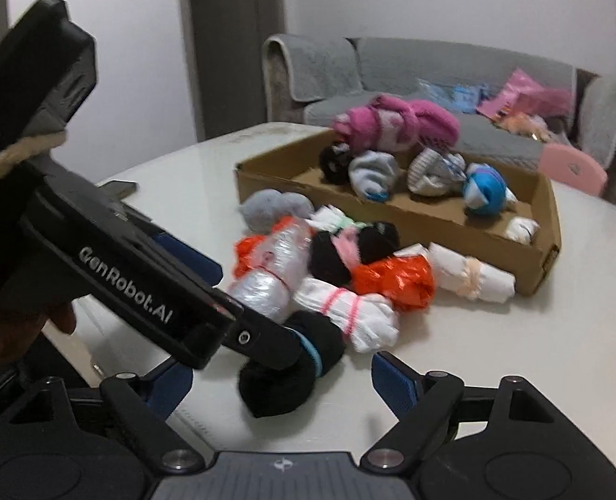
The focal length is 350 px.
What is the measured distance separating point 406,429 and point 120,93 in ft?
5.394

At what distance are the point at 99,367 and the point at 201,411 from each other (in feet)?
0.278

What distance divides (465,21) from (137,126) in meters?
1.677

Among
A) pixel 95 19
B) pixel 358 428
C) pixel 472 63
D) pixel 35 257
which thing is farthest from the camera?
pixel 472 63

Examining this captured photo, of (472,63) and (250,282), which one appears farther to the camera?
(472,63)

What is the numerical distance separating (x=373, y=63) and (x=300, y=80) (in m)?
0.520

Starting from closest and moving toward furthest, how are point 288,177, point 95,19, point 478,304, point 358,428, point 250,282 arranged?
point 358,428 → point 250,282 → point 478,304 → point 288,177 → point 95,19

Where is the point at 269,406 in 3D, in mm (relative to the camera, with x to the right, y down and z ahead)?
(-18, 75, 156)

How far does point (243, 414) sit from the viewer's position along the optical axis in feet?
0.579

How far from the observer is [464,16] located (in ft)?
4.389

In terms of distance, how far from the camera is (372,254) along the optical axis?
0.227 m

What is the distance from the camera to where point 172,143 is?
158.1 centimetres

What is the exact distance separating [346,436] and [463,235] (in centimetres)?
16.4

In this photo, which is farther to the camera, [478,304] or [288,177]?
[288,177]

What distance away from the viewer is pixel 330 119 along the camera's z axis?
1.369 metres

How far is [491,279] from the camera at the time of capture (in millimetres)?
228

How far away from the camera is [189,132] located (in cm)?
163.1

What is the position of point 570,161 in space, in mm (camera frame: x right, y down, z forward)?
(720, -256, 735)

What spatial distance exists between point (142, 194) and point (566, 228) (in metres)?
0.584

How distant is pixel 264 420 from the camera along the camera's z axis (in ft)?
0.568

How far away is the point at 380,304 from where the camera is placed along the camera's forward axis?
0.661 ft

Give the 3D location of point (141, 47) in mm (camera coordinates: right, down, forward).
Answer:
(-725, -936, 1258)

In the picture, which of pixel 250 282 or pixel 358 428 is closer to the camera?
pixel 358 428
